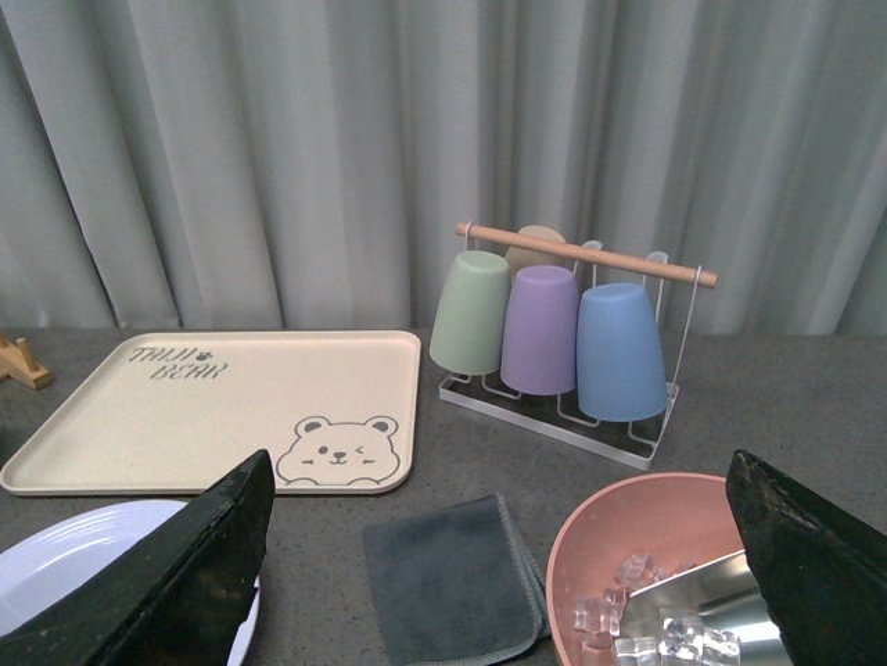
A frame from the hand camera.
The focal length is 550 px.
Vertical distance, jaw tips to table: 30.3 cm
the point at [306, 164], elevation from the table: 22.2 cm
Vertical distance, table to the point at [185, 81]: 31.5 cm
